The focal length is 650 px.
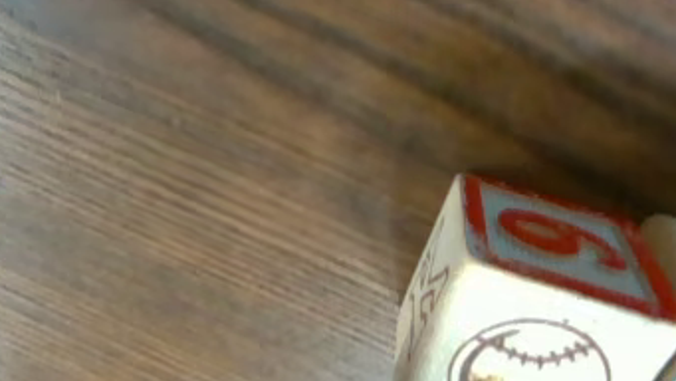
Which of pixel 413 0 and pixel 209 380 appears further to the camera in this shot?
pixel 209 380

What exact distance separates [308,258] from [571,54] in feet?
0.18

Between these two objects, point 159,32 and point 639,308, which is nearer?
point 639,308

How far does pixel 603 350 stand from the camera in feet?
0.28

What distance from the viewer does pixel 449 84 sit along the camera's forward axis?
0.10m

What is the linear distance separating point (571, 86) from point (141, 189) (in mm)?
75

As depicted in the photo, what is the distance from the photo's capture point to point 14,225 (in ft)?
0.41

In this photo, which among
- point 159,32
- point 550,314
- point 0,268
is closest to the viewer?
point 550,314

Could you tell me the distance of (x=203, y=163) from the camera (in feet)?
0.38

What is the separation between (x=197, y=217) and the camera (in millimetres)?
120

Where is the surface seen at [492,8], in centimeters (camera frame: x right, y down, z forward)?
(2.2, -2.6, 10.0)

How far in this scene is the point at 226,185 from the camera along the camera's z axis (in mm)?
116

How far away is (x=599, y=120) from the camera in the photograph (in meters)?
0.10

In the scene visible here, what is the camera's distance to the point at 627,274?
9.2 cm

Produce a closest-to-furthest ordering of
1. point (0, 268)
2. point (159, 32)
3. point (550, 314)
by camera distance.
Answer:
point (550, 314) < point (159, 32) < point (0, 268)

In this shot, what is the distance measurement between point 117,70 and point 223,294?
4.8 cm

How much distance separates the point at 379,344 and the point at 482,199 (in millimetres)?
41

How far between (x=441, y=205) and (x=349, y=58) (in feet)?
0.10

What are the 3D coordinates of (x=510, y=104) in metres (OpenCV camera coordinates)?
(0.026, -0.013, 0.105)

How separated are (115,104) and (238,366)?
60mm

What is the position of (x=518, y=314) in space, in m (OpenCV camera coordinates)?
(0.023, 0.016, 0.085)

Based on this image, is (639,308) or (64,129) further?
(64,129)

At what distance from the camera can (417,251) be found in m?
0.12
